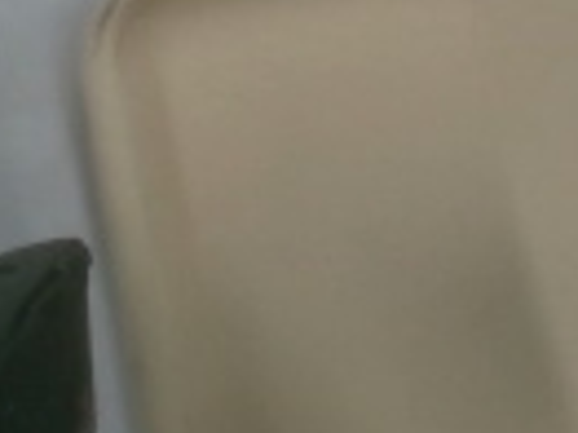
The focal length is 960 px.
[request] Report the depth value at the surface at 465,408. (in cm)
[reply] 13.3cm
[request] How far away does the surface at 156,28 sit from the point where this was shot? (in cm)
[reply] 12.6cm
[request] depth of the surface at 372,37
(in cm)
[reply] 13.0cm
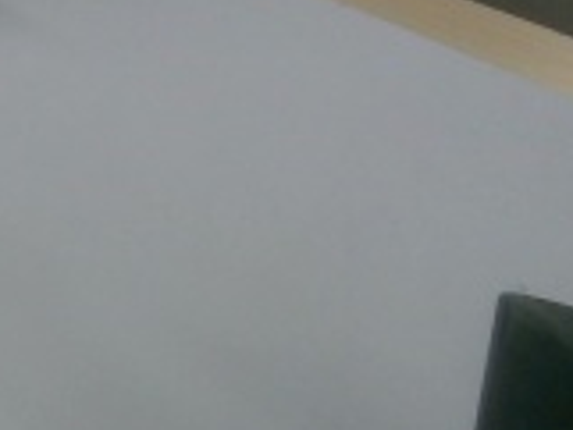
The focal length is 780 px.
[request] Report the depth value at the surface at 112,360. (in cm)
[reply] 23.0cm
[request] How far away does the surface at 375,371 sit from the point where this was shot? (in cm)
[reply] 24.3cm
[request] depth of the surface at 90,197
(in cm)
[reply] 28.4cm
